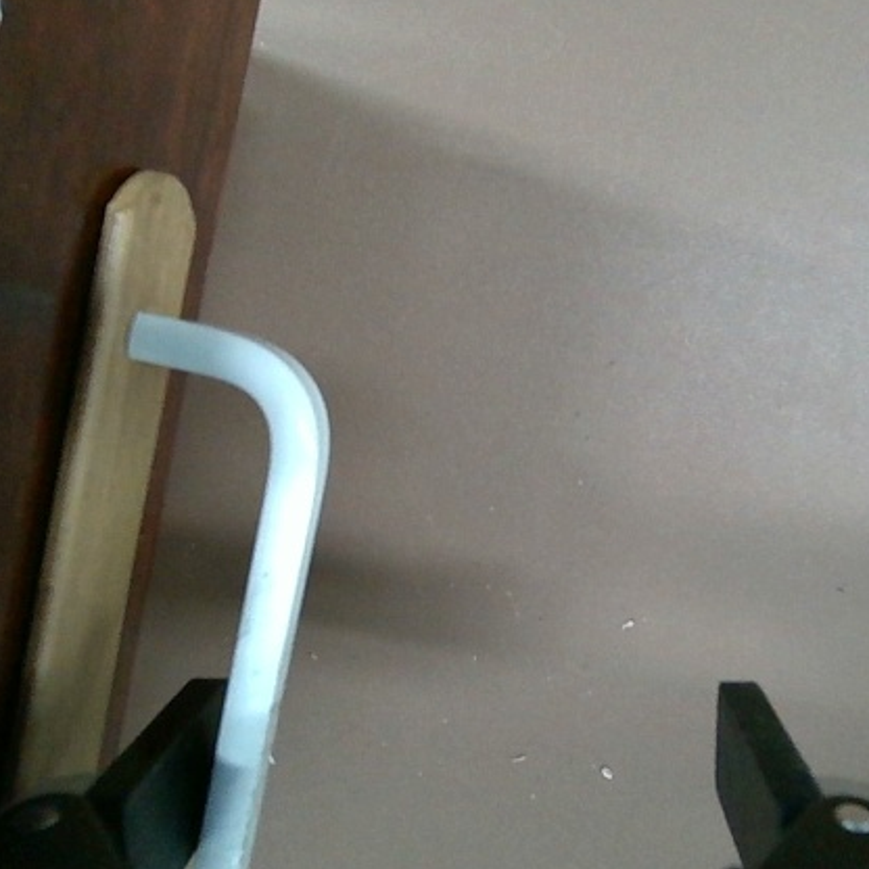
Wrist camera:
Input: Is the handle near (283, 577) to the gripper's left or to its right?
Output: left
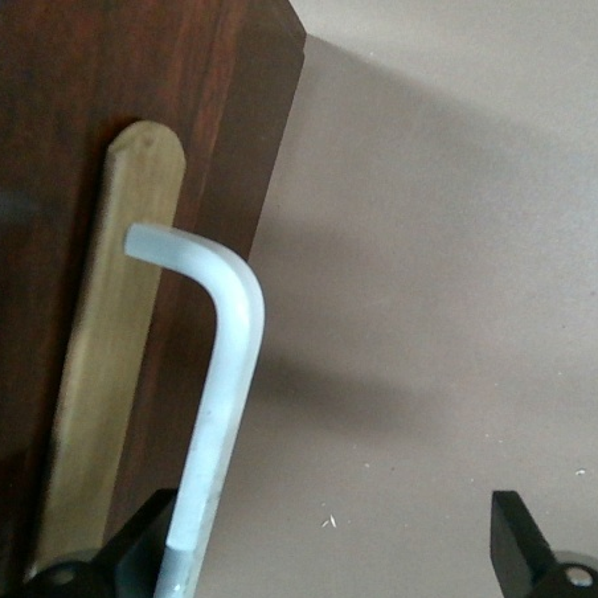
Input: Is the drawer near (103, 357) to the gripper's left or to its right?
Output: left
